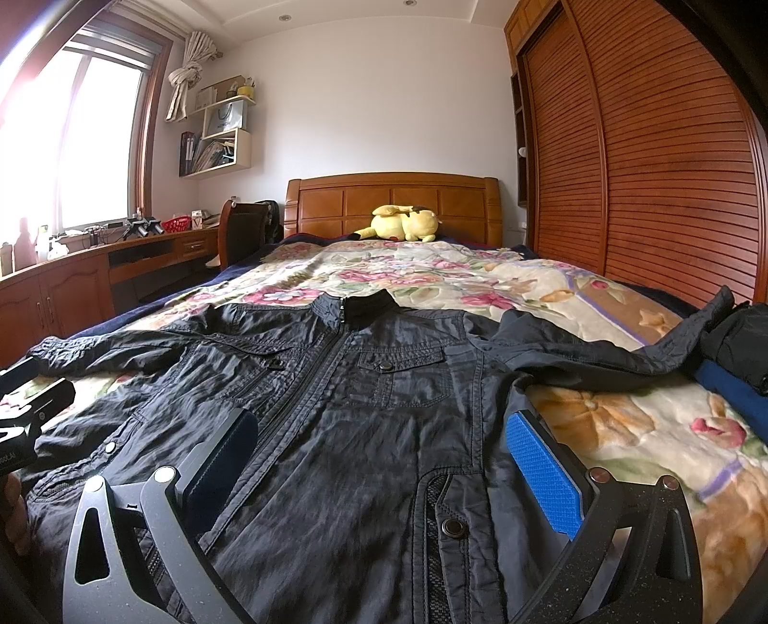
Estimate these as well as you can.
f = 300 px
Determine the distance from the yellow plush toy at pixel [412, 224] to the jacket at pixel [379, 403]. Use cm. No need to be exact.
Around 169 centimetres.

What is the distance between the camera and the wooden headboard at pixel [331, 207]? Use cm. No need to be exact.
210 centimetres or so.

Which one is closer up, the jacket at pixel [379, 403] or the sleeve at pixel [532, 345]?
It's the jacket.

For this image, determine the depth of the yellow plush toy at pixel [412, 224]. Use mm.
The camera is 1815 millimetres from the yellow plush toy at pixel [412, 224].

